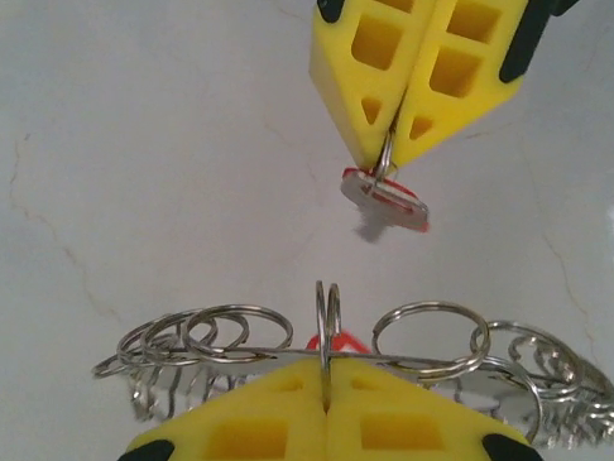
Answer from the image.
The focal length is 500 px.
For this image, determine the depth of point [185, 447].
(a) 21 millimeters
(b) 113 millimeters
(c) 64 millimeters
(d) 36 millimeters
(c) 64 millimeters
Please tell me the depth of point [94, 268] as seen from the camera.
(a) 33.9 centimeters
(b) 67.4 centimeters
(a) 33.9 centimeters
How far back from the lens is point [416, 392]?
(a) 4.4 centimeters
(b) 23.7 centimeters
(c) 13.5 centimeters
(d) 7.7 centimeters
(d) 7.7 centimeters
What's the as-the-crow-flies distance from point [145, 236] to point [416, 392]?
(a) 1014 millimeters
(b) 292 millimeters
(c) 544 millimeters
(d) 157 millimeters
(b) 292 millimeters
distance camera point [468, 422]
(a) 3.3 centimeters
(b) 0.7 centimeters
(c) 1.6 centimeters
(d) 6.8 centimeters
(d) 6.8 centimeters
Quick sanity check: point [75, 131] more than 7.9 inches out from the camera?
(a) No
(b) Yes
(b) Yes
